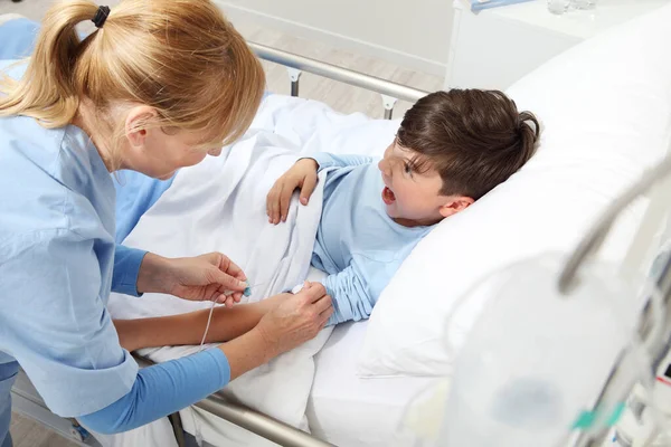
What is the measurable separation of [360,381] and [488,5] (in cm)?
111

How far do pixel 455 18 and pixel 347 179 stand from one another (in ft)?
2.15

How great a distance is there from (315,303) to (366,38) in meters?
1.96

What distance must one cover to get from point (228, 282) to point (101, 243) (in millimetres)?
305

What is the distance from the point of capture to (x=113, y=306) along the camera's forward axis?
1271mm

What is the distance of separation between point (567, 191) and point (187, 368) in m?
0.67

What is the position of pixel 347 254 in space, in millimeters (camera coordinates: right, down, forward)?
(25, 65, 1326)

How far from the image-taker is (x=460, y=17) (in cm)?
174

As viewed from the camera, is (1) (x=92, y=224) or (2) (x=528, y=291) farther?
(1) (x=92, y=224)

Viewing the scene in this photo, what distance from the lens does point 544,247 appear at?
94 cm

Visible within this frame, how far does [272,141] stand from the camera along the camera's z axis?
159 cm

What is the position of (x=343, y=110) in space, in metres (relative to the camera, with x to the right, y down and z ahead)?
(0.04, -0.48, 2.65)

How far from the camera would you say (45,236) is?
81cm

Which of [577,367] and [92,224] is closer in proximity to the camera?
[577,367]

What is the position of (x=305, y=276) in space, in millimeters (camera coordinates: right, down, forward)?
(-64, 114, 1347)

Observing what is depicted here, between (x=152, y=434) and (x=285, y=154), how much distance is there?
0.69 metres

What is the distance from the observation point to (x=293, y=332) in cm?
115

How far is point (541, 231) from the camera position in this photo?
3.14 feet

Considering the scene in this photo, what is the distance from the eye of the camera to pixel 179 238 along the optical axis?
4.53 ft

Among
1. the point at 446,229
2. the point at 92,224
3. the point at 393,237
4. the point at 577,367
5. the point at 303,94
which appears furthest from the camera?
the point at 303,94

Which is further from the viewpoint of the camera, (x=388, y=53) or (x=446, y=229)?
(x=388, y=53)

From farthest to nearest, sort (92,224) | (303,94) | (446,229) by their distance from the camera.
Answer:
1. (303,94)
2. (446,229)
3. (92,224)

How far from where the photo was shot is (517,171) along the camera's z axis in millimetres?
1172
